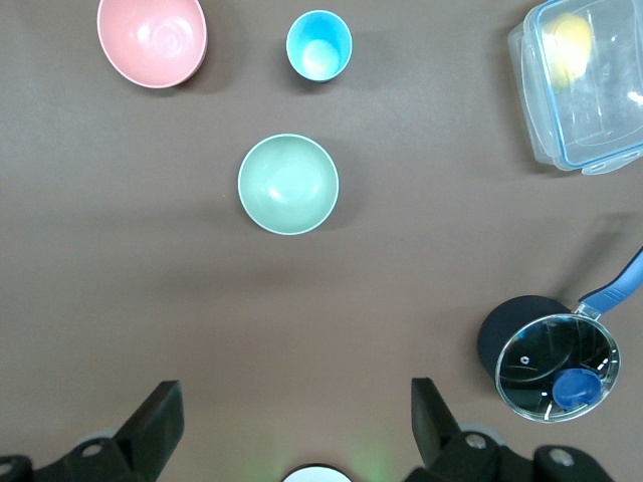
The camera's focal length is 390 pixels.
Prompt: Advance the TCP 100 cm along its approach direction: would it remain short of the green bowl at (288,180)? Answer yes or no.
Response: no

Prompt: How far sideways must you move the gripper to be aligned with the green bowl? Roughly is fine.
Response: 4 cm left

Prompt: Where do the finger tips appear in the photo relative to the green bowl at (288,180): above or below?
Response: below

